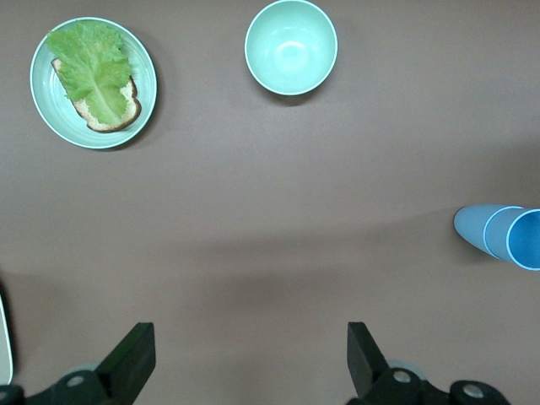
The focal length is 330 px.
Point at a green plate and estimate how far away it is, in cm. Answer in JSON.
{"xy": [55, 107], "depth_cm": 52.9}
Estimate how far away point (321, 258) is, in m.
0.564
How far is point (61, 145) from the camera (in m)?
0.545
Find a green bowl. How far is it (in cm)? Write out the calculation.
Pixel: (291, 38)
Edge pixels: (245, 47), (337, 47)
Span in pixels = 337 − 245 = 92 px
Physical span ≈ 13.6 cm
Distance from the camera = focal length × physical span / span in pixels = 330 × 13.6 / 92 = 48.8 cm
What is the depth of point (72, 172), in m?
0.550
